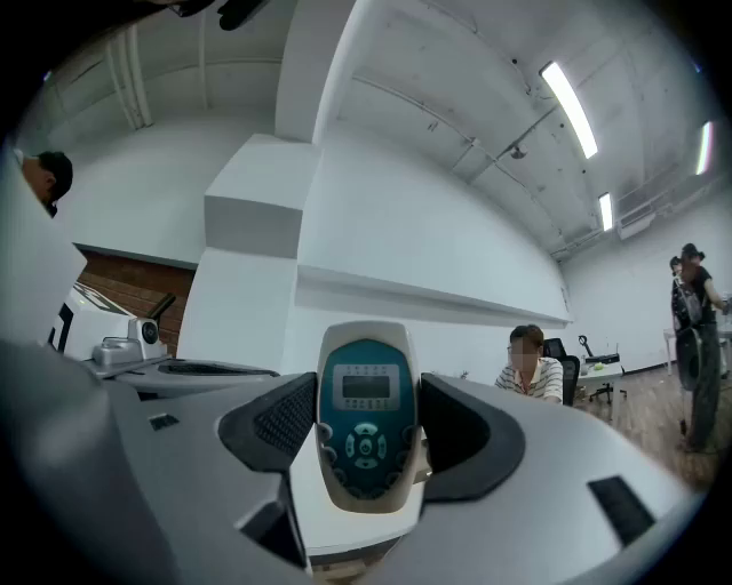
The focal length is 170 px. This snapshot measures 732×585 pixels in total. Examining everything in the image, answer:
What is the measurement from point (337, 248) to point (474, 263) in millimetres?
1029

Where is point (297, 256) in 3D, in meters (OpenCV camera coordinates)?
(-0.301, -0.151, 0.696)

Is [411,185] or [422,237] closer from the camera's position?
[422,237]

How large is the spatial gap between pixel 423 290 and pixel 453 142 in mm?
1679

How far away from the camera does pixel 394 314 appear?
99.7 centimetres

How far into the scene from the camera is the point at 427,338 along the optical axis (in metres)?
1.025

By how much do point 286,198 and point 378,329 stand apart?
0.692 metres

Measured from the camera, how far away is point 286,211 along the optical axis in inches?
22.84

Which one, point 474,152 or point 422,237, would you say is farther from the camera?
point 474,152

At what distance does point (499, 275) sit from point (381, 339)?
5.433ft

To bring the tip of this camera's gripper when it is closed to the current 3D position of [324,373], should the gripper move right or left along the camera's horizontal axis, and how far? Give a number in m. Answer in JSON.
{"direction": "left", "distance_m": 0.020}

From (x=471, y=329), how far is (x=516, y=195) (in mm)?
2106

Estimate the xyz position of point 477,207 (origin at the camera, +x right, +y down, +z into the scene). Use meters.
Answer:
(1.176, -0.915, 1.572)

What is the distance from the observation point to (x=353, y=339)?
0.106 metres

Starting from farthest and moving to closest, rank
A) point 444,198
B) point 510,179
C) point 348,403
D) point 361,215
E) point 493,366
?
point 510,179
point 444,198
point 493,366
point 361,215
point 348,403

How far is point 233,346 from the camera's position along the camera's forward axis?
50.7 cm

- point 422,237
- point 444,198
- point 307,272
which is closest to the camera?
point 307,272

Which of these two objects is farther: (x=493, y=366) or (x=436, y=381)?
(x=493, y=366)

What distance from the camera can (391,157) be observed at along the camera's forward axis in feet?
4.202

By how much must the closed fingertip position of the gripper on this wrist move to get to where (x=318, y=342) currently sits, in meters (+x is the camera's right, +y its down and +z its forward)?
(-0.236, 0.192, 0.696)

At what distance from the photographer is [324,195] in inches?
34.57

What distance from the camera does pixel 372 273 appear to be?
2.737ft

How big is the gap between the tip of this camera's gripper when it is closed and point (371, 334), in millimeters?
28

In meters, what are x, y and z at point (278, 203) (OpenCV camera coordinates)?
(-0.337, -0.330, 0.563)

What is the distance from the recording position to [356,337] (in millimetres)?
107

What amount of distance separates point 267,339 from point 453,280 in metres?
1.057

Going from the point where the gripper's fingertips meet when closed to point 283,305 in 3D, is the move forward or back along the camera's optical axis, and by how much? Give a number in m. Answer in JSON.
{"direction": "forward", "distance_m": 0.509}
